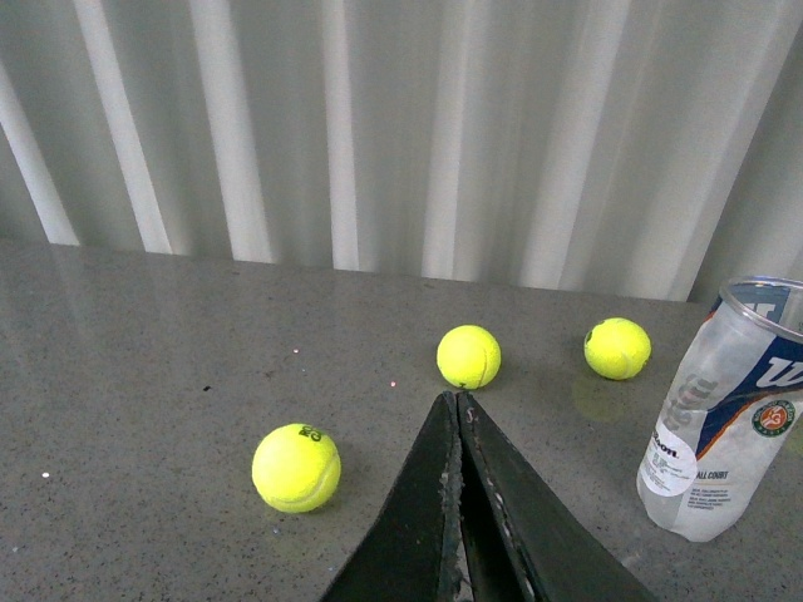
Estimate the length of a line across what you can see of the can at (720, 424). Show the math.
True size ~ 20.9 cm
Opposite edges: (665, 528), (797, 282)
Size in the image = sqrt((797 - 665)**2 + (528 - 282)**2) = 279 px
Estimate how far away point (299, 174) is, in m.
0.708
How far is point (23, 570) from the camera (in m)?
0.346
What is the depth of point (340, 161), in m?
0.663
